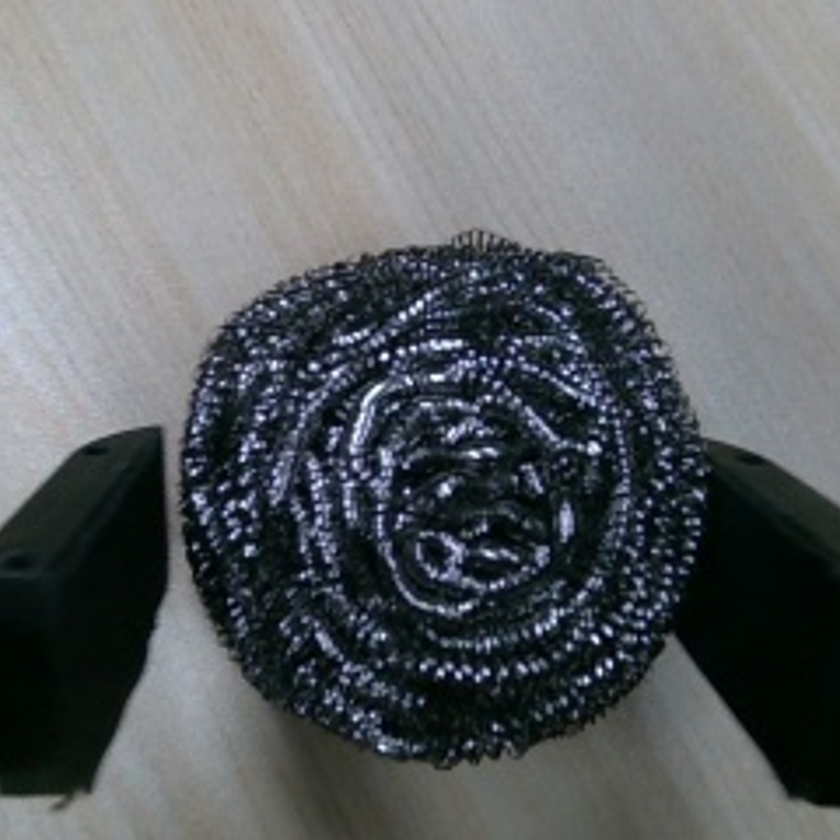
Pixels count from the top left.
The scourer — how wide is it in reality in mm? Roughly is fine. 48 mm
